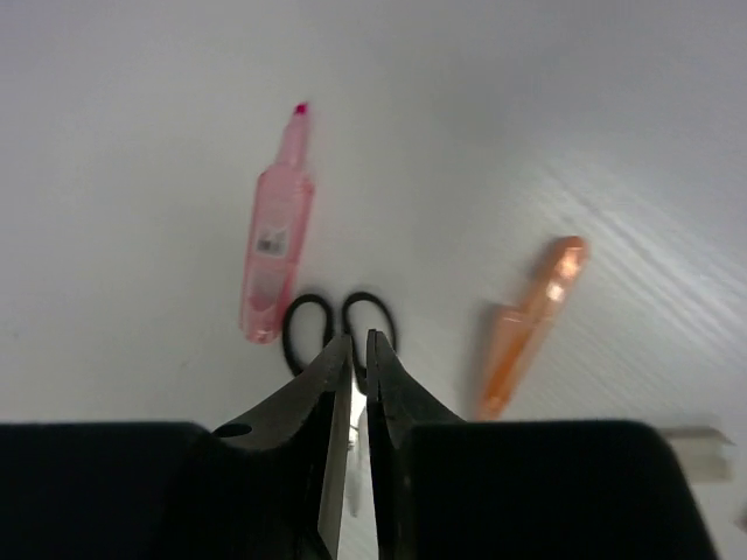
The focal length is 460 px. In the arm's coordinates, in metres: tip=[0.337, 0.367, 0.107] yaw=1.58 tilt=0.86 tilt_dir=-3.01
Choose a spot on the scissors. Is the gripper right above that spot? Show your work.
Scissors: pixel (349, 306)
Going straight down, the gripper lands at: (389, 318)
Offset right in the image ≈ -0.020 m
Offset up in the image ≈ 0.006 m
Image right, in the arm's axes = (cos(yaw), sin(yaw)) = (cos(1.58), sin(1.58)) = (-0.009, 1.000)
Image up, in the arm's axes = (-sin(yaw), cos(yaw)) = (-1.000, -0.009)
Move = offset right * image right + offset up * image up = -0.020 * (-0.009, 1.000) + 0.006 * (-1.000, -0.009) = (-0.006, -0.020) m
Goal = tip + move = (0.337, 0.367) + (-0.006, -0.020) = (0.331, 0.347) m
Distance to move = sqrt((-0.006)^2 + (-0.020)^2) = 0.021 m
Lined up (within 0.02 m)? 0.021 >= 0.02, so no
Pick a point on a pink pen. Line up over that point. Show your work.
Pink pen: pixel (277, 239)
Going straight down, the gripper lands at: (389, 318)
Offset right in the image ≈ -0.053 m
Offset up in the image ≈ 0.039 m
Image right, in the arm's axes = (cos(yaw), sin(yaw)) = (cos(1.58), sin(1.58)) = (-0.009, 1.000)
Image up, in the arm's axes = (-sin(yaw), cos(yaw)) = (-1.000, -0.009)
Move = offset right * image right + offset up * image up = -0.053 * (-0.009, 1.000) + 0.039 * (-1.000, -0.009) = (-0.039, -0.053) m
Goal = tip + move = (0.337, 0.367) + (-0.039, -0.053) = (0.298, 0.314) m
Distance to move = sqrt((-0.039)^2 + (-0.053)^2) = 0.066 m
Lined up to begin with (within 0.02 m)? 0.066 >= 0.02, so no
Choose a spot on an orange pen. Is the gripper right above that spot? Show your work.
Orange pen: pixel (531, 321)
Going straight down, the gripper lands at: (389, 318)
Offset right in the image ≈ 0.064 m
Offset up in the image ≈ 0.000 m
Image right, in the arm's axes = (cos(yaw), sin(yaw)) = (cos(1.58), sin(1.58)) = (-0.009, 1.000)
Image up, in the arm's axes = (-sin(yaw), cos(yaw)) = (-1.000, -0.009)
Move = offset right * image right + offset up * image up = 0.064 * (-0.009, 1.000) + 0.000 * (-1.000, -0.009) = (-0.001, 0.064) m
Goal = tip + move = (0.337, 0.367) + (-0.001, 0.064) = (0.336, 0.431) m
Distance to move = sqrt((-0.001)^2 + 0.064^2) = 0.064 m
Lined up (within 0.02 m)? 0.064 >= 0.02, so no
